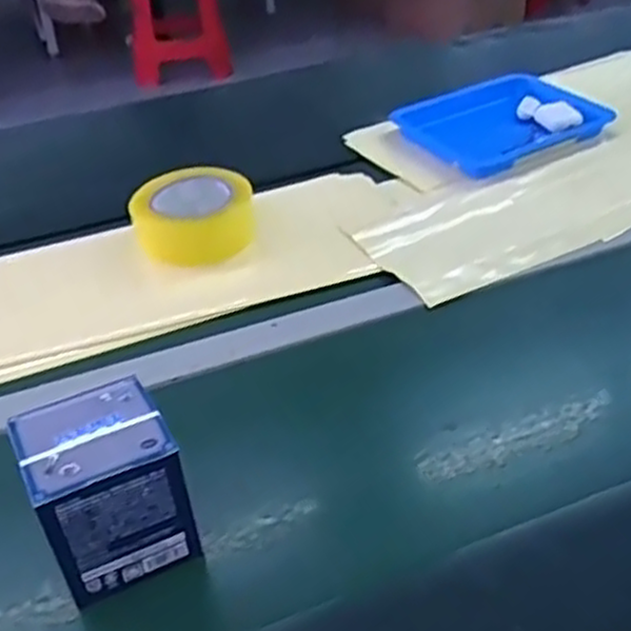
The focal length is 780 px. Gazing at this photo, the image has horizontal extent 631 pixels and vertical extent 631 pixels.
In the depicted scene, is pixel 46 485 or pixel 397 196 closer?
pixel 46 485

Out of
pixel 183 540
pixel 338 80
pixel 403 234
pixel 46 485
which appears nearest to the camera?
pixel 46 485

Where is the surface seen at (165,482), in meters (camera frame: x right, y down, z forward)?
(-0.085, 0.095, 0.438)

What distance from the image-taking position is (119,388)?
18.67 inches

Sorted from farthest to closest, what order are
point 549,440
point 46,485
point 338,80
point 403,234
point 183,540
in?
point 338,80 → point 403,234 → point 549,440 → point 183,540 → point 46,485

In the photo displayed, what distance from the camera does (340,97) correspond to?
1299mm

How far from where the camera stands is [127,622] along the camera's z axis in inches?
17.66

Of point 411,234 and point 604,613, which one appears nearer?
point 604,613

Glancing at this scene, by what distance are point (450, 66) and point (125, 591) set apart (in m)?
1.069

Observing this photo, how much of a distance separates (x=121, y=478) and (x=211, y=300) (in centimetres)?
35.5

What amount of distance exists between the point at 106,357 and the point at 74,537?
25.1 cm

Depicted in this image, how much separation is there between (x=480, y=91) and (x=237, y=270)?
430mm

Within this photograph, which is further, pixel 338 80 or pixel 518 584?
pixel 338 80

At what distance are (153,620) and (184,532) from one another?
5.5 cm

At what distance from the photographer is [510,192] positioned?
82.8 centimetres

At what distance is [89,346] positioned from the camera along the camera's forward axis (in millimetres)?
679

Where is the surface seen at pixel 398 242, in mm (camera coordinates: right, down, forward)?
(82, -71, 776)

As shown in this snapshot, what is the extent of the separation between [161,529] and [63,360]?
0.262 m

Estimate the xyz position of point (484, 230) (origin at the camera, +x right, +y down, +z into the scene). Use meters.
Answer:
(0.178, -0.089, 0.832)

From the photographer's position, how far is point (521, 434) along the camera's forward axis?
542mm

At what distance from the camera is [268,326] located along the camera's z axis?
2.208 ft

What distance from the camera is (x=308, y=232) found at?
805 millimetres

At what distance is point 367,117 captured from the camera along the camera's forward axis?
132.1 cm
